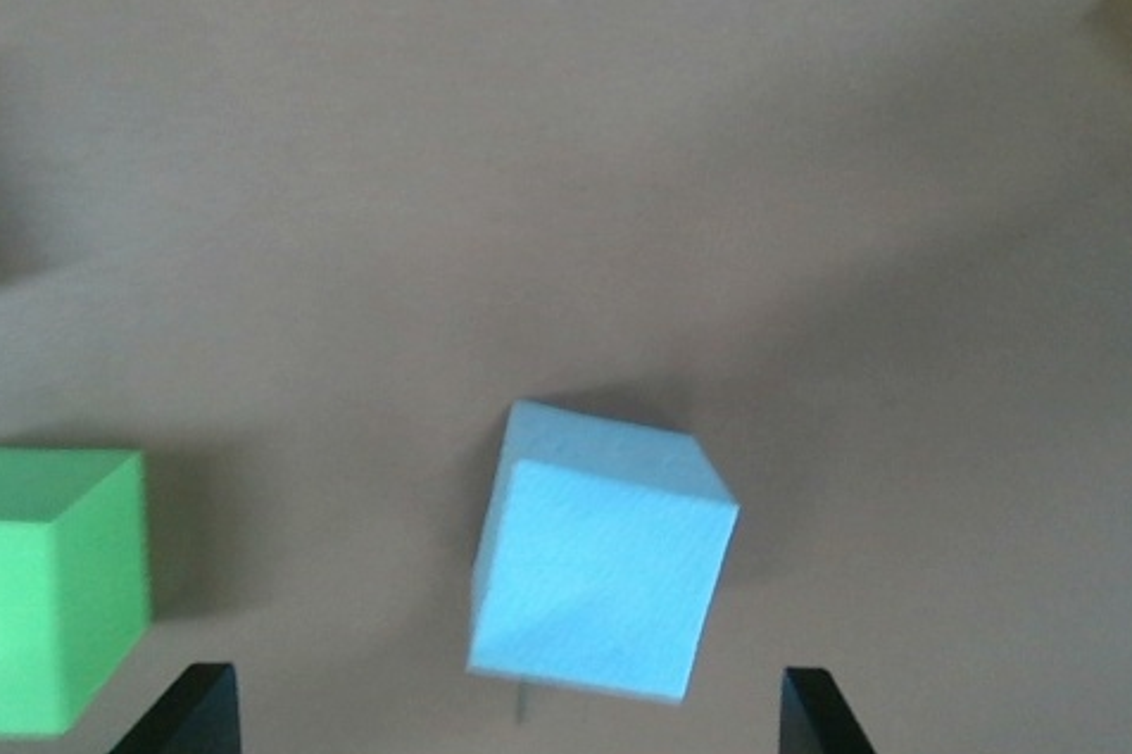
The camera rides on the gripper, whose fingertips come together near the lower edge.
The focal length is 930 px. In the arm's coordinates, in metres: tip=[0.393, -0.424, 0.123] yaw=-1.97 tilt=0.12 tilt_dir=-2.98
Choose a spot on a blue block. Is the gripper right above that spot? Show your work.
Blue block: pixel (609, 526)
Going straight down, the gripper lands at: (506, 562)
Offset right in the picture ~ 0.026 m
Offset up in the picture ~ 0.009 m
Picture right, in the arm's axes = (cos(yaw), sin(yaw)) = (cos(-1.97), sin(-1.97)) = (-0.389, -0.921)
Picture up, in the arm's axes = (-sin(yaw), cos(yaw)) = (0.921, -0.389)
Move = offset right * picture right + offset up * picture up = 0.026 * (-0.389, -0.921) + 0.009 * (0.921, -0.389) = (-0.002, -0.027) m
New position = tip + move = (0.393, -0.424) + (-0.002, -0.027) = (0.391, -0.451) m
Distance to move = sqrt((-0.002)**2 + (-0.027)**2) = 0.027 m
Lined up (within 0.02 m)? 0.027 >= 0.02, so no
